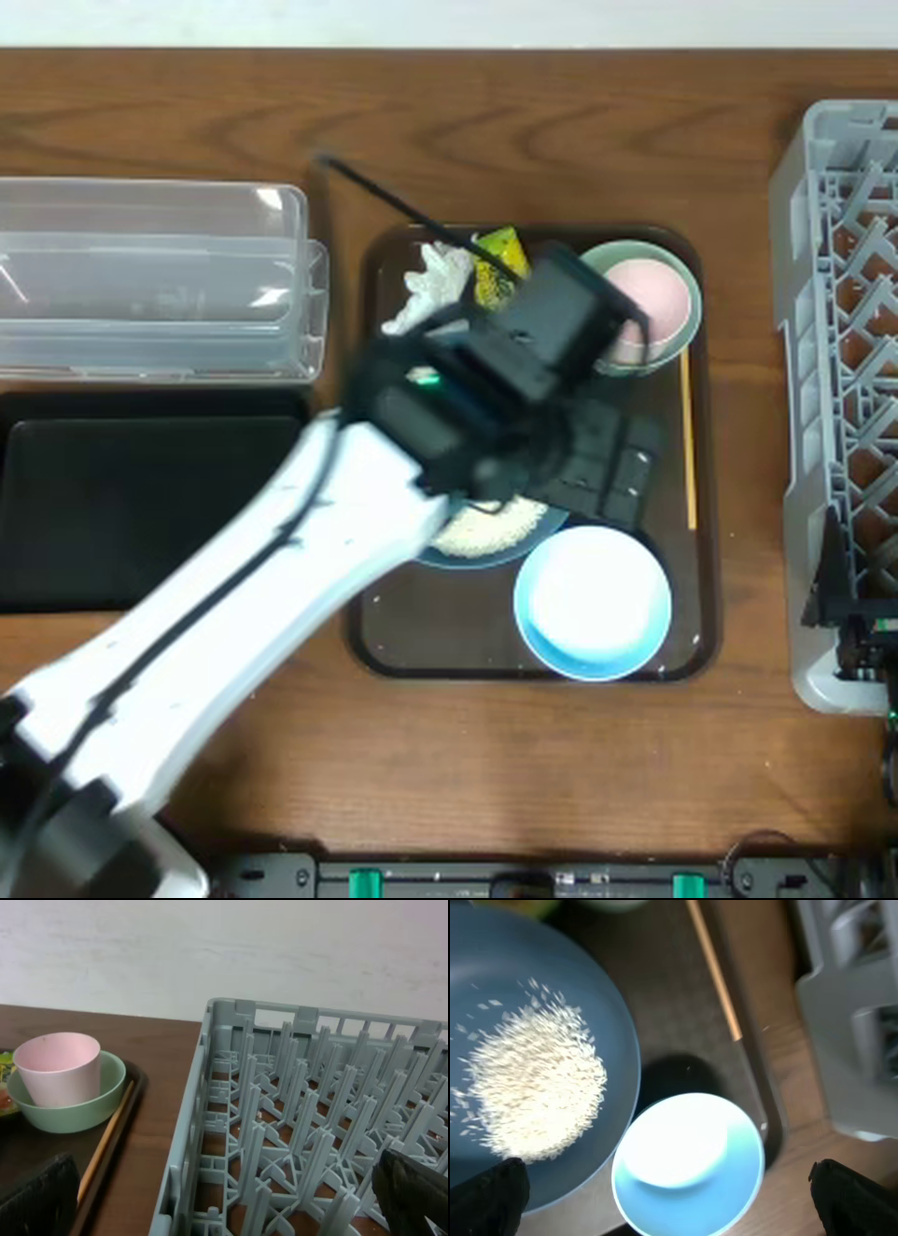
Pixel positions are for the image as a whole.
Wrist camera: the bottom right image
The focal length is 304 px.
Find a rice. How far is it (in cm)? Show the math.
Location: (532, 1086)
Opposite edges: (480, 1133), (586, 1027)
Apparent size = √((586 − 480)² + (1133 − 1027)²) = 150 px
Real size ≈ 11.7 cm
Depth = focal length × real size / apparent size = 304 × 11.7 / 150 = 23.7 cm
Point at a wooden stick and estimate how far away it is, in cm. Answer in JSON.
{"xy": [718, 980], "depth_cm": 26.6}
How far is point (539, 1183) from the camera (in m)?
0.228
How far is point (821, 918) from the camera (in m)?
0.232
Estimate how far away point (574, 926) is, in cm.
23.5
